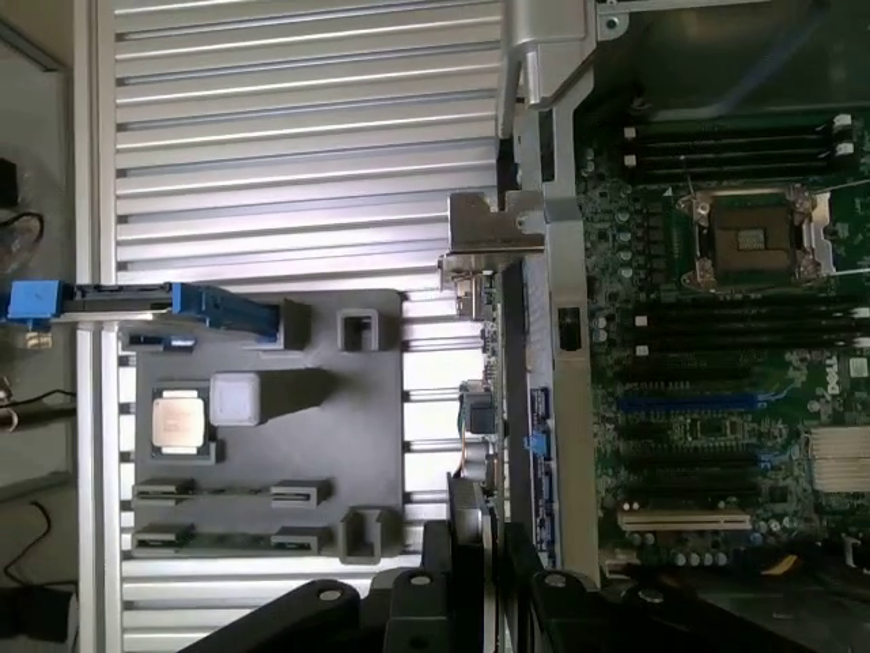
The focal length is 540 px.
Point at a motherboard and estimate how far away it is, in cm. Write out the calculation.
Location: (729, 225)
Edge pixels: (722, 120), (741, 560)
Size in the image = sqrt((741 - 722)^2 + (560 - 120)^2) = 440 px
True size ≈ 31.7 cm
Depth = focal length * true size / size in the image = 540 * 31.7 / 440 = 38.9 cm
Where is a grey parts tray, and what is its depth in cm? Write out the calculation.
Location: (306, 483)
Edge pixels: (136, 427), (401, 427)
Size in the image = 401 - 136 = 265 px
True size ≈ 21.4 cm
Depth = focal length * true size / size in the image = 540 * 21.4 / 265 = 43.6 cm
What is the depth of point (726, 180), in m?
0.39
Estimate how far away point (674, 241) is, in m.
0.39
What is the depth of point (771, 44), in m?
0.30
